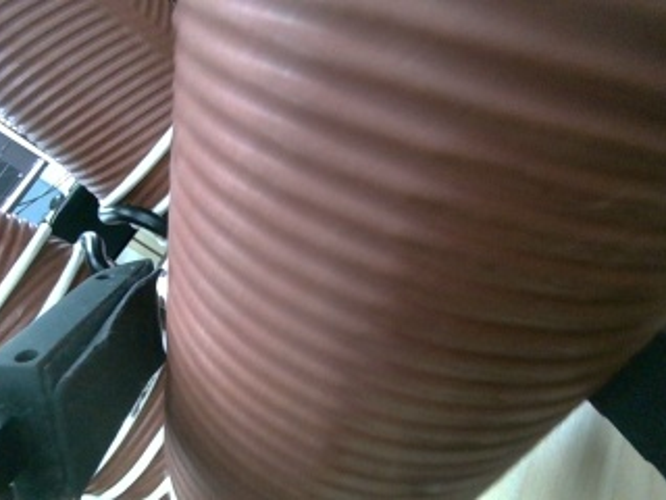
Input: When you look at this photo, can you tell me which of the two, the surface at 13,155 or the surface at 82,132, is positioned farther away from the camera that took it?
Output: the surface at 13,155
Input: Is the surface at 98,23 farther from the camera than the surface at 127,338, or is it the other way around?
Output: the surface at 98,23
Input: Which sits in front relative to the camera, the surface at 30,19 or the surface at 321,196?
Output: the surface at 321,196
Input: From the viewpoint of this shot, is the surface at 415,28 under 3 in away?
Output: yes
